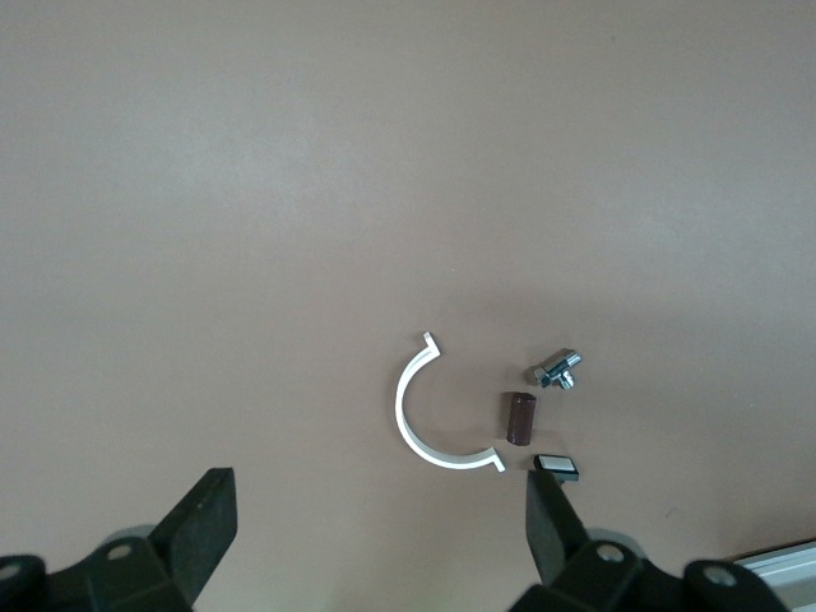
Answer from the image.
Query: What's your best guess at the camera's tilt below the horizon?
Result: about 81 deg
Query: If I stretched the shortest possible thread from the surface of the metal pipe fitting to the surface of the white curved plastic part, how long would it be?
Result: about 9 centimeters
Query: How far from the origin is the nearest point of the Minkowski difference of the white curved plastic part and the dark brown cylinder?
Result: about 2 centimeters
